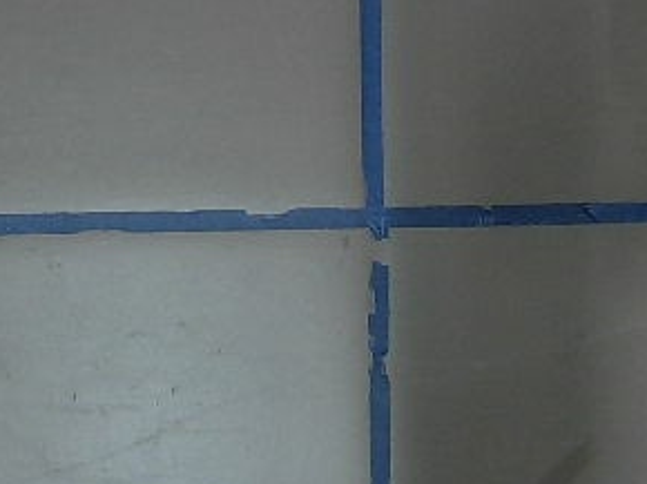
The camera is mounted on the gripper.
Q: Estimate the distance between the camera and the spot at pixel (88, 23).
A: Approximately 49cm.
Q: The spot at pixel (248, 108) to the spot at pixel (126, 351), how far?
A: Approximately 13cm.
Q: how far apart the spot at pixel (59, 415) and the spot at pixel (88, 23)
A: Approximately 19cm.
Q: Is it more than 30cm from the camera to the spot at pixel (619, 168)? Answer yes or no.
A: Yes.
